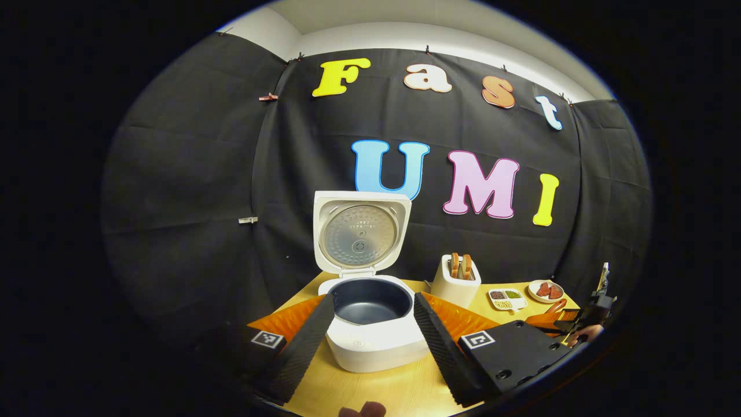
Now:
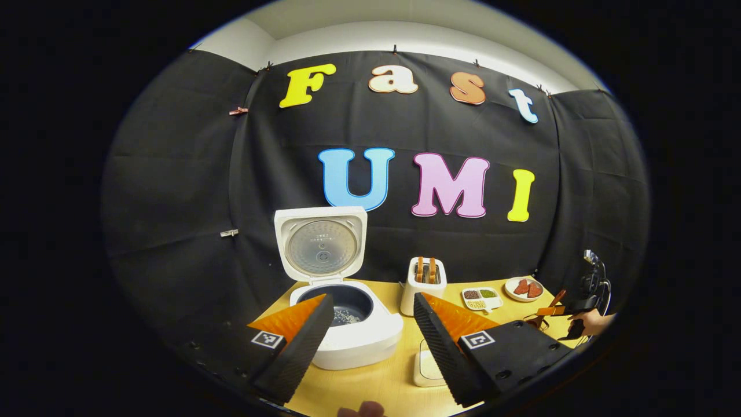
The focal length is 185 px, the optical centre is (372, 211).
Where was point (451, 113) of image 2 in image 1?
[483, 115]
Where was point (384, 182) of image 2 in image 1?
[417, 177]
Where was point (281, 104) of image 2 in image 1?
[314, 93]
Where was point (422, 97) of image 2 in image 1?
[456, 96]
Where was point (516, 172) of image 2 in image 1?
[543, 176]
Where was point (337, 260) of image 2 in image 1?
[373, 251]
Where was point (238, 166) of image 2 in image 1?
[263, 152]
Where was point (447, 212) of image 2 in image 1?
[477, 211]
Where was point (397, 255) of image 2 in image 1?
[426, 252]
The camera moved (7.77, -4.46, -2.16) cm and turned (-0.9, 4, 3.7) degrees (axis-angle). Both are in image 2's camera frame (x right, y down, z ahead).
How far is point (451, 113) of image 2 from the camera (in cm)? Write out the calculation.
Same point in image 1: (483, 115)
Lens distortion: too large to triangulate
Depth by eye ≈ 68.2 cm
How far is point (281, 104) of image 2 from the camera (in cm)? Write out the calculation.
Same point in image 1: (314, 93)
Lens distortion: too large to triangulate
Depth by eye ≈ 70.3 cm
